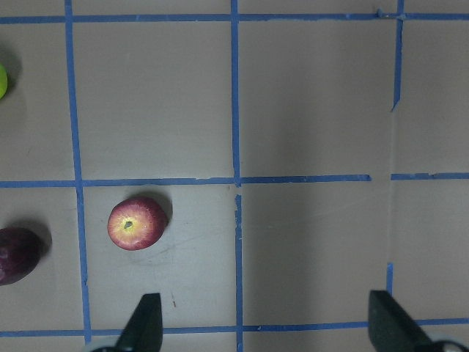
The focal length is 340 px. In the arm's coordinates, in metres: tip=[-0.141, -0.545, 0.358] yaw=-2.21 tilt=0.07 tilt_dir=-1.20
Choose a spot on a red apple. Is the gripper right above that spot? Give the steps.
Red apple: pixel (137, 222)
Spot straight below the gripper: (238, 201)
Offset right in the image ~ -0.139 m
Offset up in the image ~ -0.017 m
Image right, in the arm's axes = (cos(yaw), sin(yaw)) = (cos(-2.21), sin(-2.21)) = (-0.597, -0.803)
Image up, in the arm's axes = (-sin(yaw), cos(yaw)) = (0.803, -0.597)
Move = offset right * image right + offset up * image up = -0.139 * (-0.597, -0.803) + (-0.017) * (0.803, -0.597) = (0.069, 0.122) m
Goal = tip + move = (-0.141, -0.545) + (0.069, 0.122) = (-0.072, -0.423) m
Distance to move = sqrt(0.069**2 + 0.122**2) = 0.140 m
Lined up (within 0.02 m)? 0.140 >= 0.02, so no
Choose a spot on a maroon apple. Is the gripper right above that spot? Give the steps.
Maroon apple: pixel (16, 254)
Spot straight below the gripper: (238, 201)
Offset right in the image ~ -0.305 m
Offset up in the image ~ -0.057 m
Image right, in the arm's axes = (cos(yaw), sin(yaw)) = (cos(-2.21), sin(-2.21)) = (-0.597, -0.803)
Image up, in the arm's axes = (-sin(yaw), cos(yaw)) = (0.803, -0.597)
Move = offset right * image right + offset up * image up = -0.305 * (-0.597, -0.803) + (-0.057) * (0.803, -0.597) = (0.136, 0.279) m
Goal = tip + move = (-0.141, -0.545) + (0.136, 0.279) = (-0.005, -0.266) m
Distance to move = sqrt(0.136**2 + 0.279**2) = 0.310 m
Lined up (within 0.02 m)? 0.310 >= 0.02, so no
